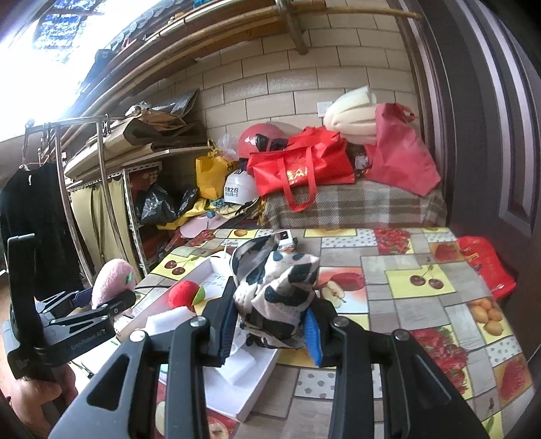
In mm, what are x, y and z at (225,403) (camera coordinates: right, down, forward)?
(-55, 222, 191)

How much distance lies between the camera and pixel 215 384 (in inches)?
8.63

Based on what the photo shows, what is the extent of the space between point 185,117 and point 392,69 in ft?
4.070

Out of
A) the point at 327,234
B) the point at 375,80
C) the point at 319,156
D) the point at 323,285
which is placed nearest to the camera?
the point at 323,285

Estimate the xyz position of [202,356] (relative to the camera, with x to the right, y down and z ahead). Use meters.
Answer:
(-0.026, 0.050, 0.068)

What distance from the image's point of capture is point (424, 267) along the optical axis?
0.392m

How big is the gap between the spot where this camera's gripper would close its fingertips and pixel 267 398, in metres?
0.195

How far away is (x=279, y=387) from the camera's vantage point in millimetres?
217

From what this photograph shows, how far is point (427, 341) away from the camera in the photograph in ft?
0.723

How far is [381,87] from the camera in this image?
0.772m

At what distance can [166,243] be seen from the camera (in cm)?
113.7

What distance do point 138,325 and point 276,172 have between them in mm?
668

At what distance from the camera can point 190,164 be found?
1.166 meters

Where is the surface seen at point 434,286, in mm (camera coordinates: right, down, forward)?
(351, 123, 326)

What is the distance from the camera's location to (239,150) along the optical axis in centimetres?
94.1

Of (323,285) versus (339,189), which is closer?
(323,285)

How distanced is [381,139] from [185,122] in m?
1.080

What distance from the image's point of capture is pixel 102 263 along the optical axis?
1.213m

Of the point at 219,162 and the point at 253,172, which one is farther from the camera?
the point at 219,162

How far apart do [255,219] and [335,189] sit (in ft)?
1.244

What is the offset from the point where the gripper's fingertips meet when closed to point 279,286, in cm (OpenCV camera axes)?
(0.3, -1.1, -3.9)

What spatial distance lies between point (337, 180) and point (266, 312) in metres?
0.726

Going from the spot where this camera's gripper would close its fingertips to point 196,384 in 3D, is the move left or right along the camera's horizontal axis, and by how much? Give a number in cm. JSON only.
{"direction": "left", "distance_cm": 2.4}

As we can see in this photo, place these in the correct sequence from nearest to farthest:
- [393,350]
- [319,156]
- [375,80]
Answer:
1. [393,350]
2. [319,156]
3. [375,80]

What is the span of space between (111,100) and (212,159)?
877 millimetres

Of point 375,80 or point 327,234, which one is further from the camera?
point 375,80

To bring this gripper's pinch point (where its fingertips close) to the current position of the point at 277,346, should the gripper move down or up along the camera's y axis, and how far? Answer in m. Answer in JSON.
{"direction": "down", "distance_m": 0.031}
